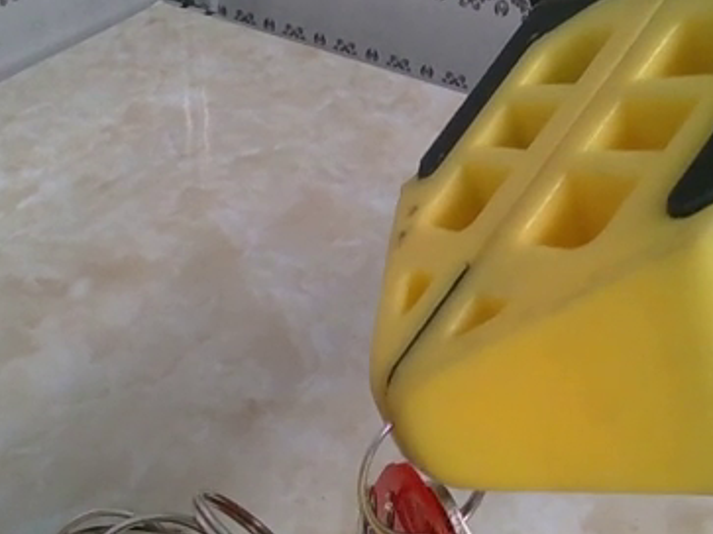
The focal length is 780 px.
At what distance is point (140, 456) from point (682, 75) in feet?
1.03

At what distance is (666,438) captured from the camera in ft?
0.26

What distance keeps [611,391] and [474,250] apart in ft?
0.07

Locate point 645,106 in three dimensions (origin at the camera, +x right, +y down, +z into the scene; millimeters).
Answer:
(32, -17, 85)

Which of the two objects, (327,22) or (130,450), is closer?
(130,450)

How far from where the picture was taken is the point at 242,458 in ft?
1.16

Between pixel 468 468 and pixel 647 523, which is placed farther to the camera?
pixel 647 523

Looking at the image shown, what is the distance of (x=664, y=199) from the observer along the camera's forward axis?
0.07 m

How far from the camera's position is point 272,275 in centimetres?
45.5

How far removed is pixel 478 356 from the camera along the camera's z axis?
7.8 cm

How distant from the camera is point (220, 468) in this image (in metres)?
0.35

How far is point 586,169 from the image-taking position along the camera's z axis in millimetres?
84

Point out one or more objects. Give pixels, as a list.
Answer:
- key (417, 515)

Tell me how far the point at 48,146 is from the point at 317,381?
282 mm

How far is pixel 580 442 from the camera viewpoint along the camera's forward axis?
0.08 meters

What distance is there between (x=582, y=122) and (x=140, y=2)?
77.2 cm

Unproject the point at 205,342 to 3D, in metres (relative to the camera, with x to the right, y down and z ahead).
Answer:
(-0.080, 0.040, 0.408)

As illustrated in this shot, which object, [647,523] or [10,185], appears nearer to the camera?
[647,523]
